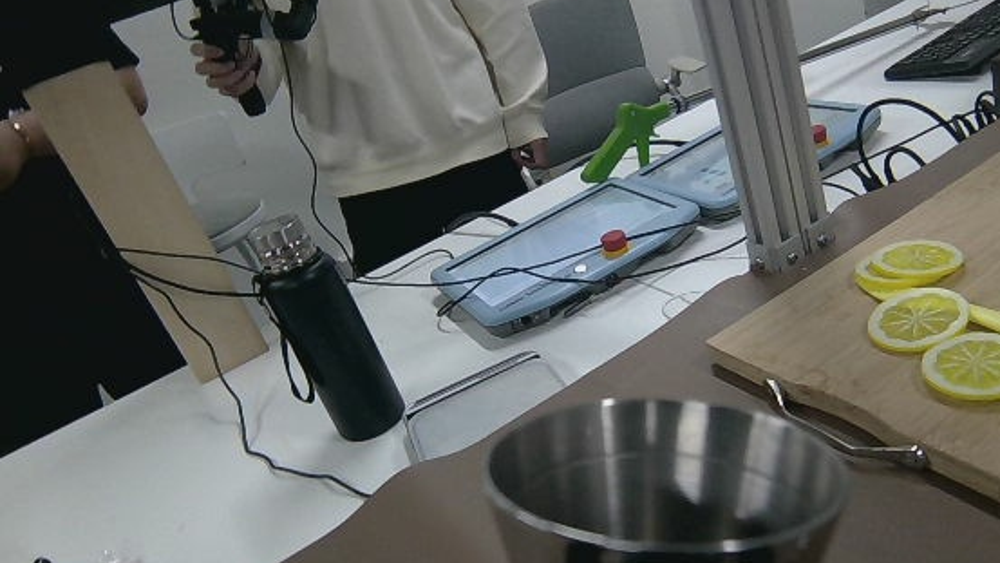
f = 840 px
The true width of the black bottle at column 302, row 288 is 2.6 inches.
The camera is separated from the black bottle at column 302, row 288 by 29.7 inches.
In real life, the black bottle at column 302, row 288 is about 9.1 inches long.
